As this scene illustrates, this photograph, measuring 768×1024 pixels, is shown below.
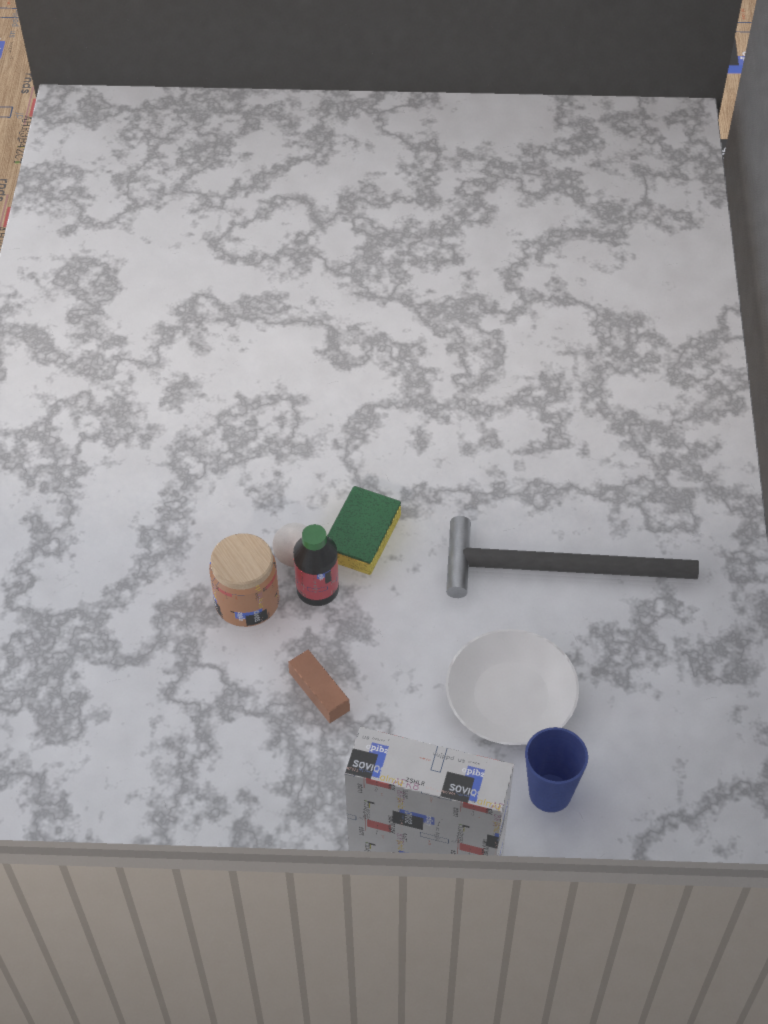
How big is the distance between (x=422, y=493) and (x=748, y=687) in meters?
0.49

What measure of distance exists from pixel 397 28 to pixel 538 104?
0.850 ft

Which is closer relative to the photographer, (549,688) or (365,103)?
(549,688)

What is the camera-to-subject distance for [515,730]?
203.1 cm

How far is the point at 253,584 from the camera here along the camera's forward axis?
6.738ft

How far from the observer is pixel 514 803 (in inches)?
78.06

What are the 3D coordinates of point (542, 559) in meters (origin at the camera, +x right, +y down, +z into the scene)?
(0.202, 0.060, 2.155)

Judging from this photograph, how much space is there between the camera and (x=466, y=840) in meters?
1.82

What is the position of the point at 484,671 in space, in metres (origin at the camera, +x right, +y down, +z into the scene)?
(0.124, 0.196, 2.083)

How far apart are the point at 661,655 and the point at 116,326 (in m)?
0.91

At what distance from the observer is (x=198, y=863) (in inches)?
52.32

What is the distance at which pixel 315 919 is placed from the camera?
1.40m

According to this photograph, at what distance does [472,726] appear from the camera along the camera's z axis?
2018 millimetres

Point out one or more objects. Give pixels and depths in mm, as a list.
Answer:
- bottle [316, 566]: 2075 mm
- hammer [549, 561]: 2155 mm

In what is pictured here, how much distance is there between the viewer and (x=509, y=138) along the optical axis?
265.2 centimetres

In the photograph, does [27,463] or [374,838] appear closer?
[374,838]

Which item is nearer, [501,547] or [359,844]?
[359,844]

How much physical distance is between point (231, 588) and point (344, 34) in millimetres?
1018
